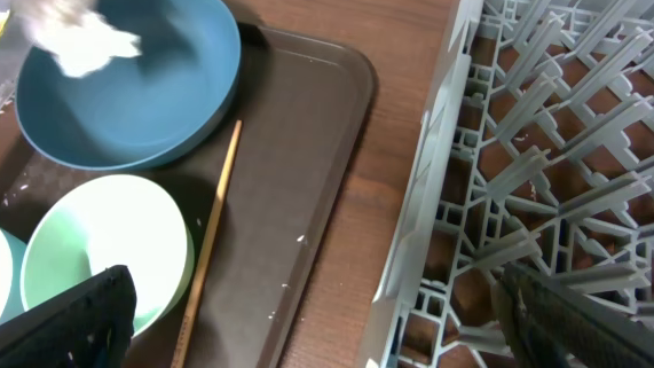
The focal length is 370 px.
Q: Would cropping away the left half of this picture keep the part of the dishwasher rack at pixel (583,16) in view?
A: Yes.
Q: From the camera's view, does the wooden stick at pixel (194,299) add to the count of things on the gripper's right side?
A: No.
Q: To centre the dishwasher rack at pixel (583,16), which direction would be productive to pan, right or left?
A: Right.
